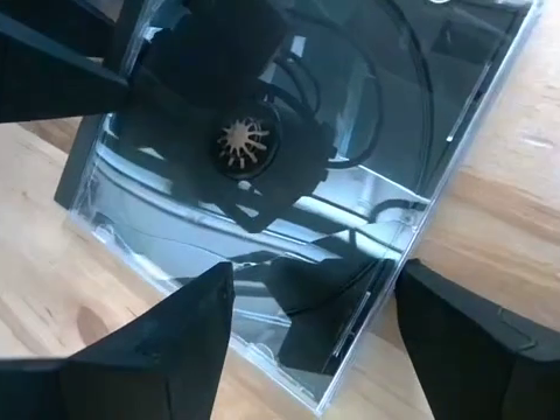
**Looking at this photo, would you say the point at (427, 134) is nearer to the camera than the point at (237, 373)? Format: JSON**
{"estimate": true}

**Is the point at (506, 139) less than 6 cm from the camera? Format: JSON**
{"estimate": false}

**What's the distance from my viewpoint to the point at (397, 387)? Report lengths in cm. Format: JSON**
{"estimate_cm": 10.3}

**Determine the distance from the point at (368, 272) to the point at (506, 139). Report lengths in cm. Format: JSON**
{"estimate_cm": 4.9}

